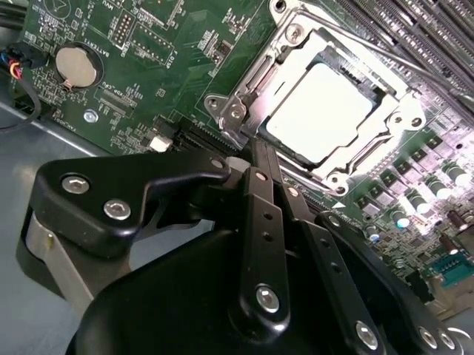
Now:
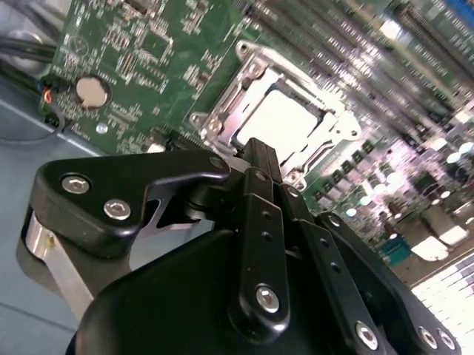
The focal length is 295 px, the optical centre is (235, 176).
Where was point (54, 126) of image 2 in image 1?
[28, 112]
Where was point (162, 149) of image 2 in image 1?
[167, 143]
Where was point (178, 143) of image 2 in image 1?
[189, 134]
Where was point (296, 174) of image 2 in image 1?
[338, 174]
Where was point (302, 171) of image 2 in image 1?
[346, 171]
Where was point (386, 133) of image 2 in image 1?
[458, 122]
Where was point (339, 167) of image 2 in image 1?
[391, 166]
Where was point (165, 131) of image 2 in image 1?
[172, 119]
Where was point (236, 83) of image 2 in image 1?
[268, 54]
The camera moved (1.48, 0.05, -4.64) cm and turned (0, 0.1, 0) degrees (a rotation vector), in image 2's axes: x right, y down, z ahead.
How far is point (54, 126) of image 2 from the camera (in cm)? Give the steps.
Same point in image 1: (28, 112)
Lens distortion: small
Corrected for the turn = (28, 112) rotated by (0, -0.1, 0) degrees = (27, 112)
Shift in x = 27 - 54 = -27 px
Pixels from centre = 27 - 235 = -208 px
Depth = (focal length * move right - pixels from centre * move ahead) / shift = (295 * 1.48 - (-208) * (-4.64)) / (-27) = (436.6 - 965.12) / (-27) = -528.52 / (-27) = 19.6 cm
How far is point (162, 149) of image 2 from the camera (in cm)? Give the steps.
Same point in image 1: (167, 143)
Lens distortion: small
Corrected for the turn = (167, 143) rotated by (0, -0.1, 0) degrees = (166, 143)
Shift in y = 143 - 149 = -6 px, too small to triangulate
Depth ~ 20.0 cm
